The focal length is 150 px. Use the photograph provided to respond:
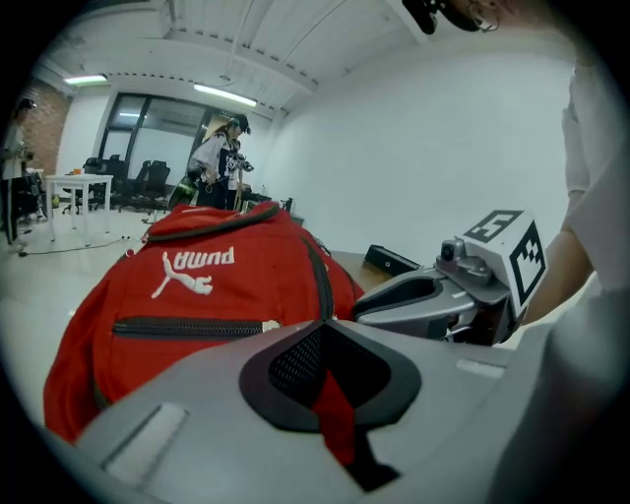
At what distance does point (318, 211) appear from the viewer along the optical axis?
4.647 ft

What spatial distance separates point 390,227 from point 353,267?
18.86 inches

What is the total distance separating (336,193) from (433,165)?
2.557ft

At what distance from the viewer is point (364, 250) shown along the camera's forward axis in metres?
1.005

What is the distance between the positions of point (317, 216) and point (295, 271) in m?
1.320

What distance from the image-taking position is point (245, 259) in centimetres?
13.8

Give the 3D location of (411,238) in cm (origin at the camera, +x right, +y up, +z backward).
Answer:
(52.5, 6.7, -75.0)

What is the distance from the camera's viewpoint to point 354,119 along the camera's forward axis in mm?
1093

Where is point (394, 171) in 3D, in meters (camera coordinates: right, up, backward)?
(0.494, 0.514, -0.837)

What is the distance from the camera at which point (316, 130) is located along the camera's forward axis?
1571 millimetres

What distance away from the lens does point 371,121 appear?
95.5 cm

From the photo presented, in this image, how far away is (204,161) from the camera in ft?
3.307

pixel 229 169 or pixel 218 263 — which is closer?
pixel 218 263

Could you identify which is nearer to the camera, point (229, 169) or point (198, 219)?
point (198, 219)

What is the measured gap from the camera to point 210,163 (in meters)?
1.050

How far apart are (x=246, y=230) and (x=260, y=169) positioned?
3.710 m

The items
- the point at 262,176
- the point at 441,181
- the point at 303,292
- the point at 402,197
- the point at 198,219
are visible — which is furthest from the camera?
the point at 262,176

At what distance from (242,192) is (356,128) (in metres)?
1.891

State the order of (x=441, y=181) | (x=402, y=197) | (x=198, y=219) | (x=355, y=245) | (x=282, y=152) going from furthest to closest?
(x=282, y=152) > (x=355, y=245) > (x=402, y=197) > (x=441, y=181) > (x=198, y=219)

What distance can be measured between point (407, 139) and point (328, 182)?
2.514 ft

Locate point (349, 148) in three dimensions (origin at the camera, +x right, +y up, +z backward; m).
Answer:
(0.278, 0.902, -1.137)

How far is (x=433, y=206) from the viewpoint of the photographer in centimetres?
65.8

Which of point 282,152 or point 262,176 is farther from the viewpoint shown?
point 262,176
